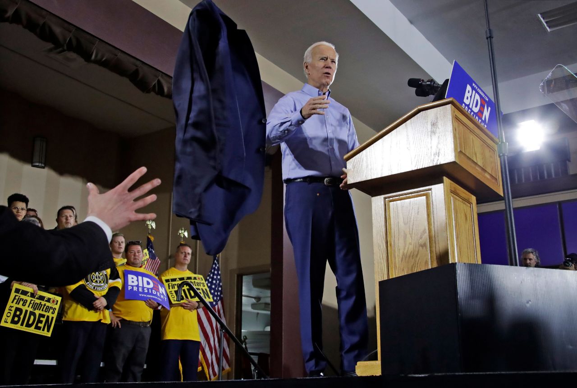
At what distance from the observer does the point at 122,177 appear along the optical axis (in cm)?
705

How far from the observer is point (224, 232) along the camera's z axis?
1679 mm

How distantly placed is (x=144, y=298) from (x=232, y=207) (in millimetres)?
2336

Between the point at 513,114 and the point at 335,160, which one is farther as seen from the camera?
the point at 513,114

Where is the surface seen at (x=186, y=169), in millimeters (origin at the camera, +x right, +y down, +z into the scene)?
(-285, -68, 1560)

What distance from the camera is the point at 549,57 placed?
17.4 ft

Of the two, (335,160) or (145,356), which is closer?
(335,160)

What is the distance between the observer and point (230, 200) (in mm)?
1719

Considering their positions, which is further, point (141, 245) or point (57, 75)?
point (57, 75)

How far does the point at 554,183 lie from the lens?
20.2 ft

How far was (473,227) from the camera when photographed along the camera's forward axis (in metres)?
2.03

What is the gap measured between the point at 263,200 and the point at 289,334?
251 cm

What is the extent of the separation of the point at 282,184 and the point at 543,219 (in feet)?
11.1

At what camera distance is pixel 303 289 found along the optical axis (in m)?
2.19

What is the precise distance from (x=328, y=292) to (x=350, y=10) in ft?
7.79

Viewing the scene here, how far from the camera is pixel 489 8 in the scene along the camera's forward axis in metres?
4.47

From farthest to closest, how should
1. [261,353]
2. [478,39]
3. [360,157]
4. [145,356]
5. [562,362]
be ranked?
1. [261,353]
2. [478,39]
3. [145,356]
4. [360,157]
5. [562,362]

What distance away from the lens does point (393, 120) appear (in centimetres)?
583

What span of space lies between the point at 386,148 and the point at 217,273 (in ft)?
11.5

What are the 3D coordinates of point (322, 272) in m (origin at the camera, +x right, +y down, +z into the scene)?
(0.14, 0.32, 2.25)

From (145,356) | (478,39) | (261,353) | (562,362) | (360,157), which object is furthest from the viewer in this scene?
(261,353)

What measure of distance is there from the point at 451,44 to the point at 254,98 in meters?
3.76

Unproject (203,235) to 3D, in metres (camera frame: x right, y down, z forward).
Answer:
(-0.25, 0.12, 1.64)
